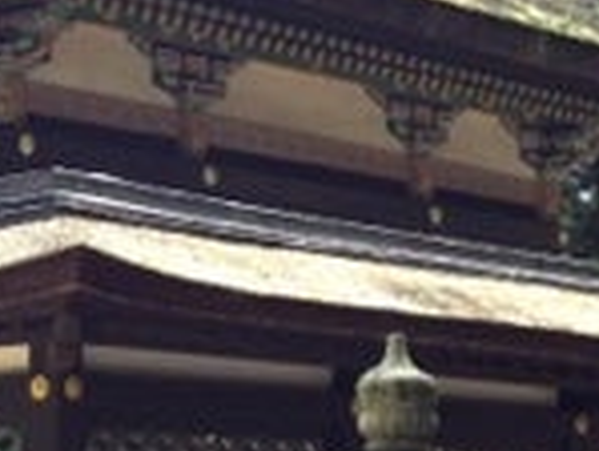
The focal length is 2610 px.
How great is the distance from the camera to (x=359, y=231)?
1273 centimetres

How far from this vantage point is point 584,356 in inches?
492

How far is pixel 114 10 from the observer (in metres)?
14.5

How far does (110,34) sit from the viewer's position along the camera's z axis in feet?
52.5

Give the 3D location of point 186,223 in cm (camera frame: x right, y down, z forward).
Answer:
(-49, -1, 1138)

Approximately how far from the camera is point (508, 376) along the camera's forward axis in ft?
41.5

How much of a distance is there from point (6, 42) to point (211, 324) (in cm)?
391

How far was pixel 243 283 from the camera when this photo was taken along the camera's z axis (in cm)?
1052

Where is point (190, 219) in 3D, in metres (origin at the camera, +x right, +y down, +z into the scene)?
(-0.48, -0.03, 11.46)

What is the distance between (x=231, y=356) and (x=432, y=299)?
96cm

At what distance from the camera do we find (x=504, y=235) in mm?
19392

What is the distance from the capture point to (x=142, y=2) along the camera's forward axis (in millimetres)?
14624

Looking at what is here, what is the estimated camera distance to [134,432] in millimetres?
11291

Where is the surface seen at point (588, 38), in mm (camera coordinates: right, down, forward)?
(1971, -1280, 18056)
